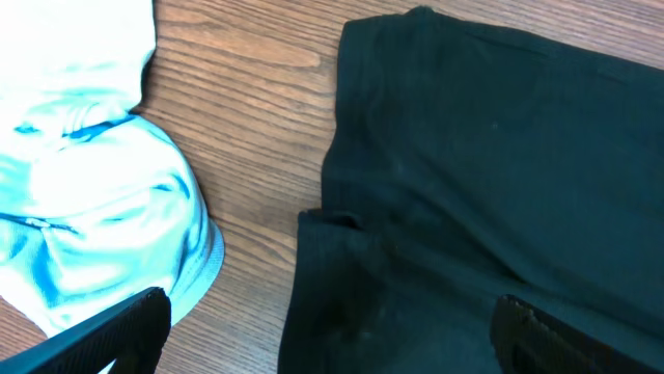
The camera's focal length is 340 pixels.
how far apart the surface at (305, 221) and the surface at (291, 302)
In millimetres, please.
=> 55 mm
From the camera, how far is the surface at (435, 60), in millimetres?
=> 219 mm
How far would I have to move to get from the surface at (278, 239) to the surface at (435, 60) in a straight line, in millimetres?
=> 157 mm
If I'm looking through this camera, how far away is the surface at (305, 221), in millimetres?
=> 224 mm
Is the surface at (291, 302) less than 550 mm out from the lens?
=> yes
